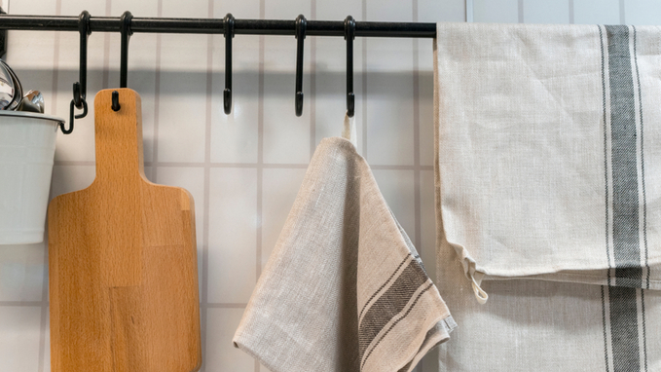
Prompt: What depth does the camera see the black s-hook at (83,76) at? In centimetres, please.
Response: Approximately 56.2 cm.

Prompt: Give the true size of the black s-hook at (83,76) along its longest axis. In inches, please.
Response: around 5.1 in

